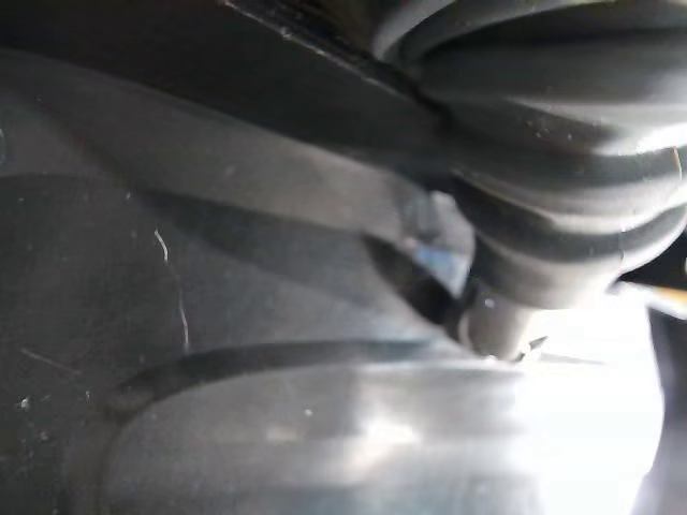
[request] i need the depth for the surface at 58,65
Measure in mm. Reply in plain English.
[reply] Roughly 80 mm from the viewpoint.
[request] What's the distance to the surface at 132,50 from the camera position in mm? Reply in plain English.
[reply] That's 77 mm.
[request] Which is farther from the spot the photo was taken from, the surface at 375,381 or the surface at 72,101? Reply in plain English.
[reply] It's the surface at 375,381.
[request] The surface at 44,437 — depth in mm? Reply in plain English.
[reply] Close to 95 mm.
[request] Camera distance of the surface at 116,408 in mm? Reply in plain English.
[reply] 103 mm from the camera.
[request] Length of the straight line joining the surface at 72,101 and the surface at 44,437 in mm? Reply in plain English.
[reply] Somewhere around 96 mm.
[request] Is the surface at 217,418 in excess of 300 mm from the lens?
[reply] No
